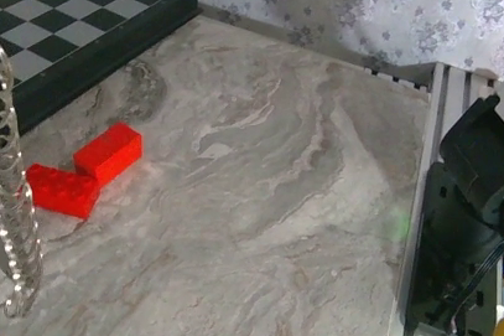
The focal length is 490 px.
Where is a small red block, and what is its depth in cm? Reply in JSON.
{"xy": [66, 192], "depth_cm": 41.3}
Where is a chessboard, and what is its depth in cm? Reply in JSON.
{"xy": [66, 34], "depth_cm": 53.7}
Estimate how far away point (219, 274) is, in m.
0.401
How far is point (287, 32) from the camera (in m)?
0.734
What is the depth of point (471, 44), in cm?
64.2
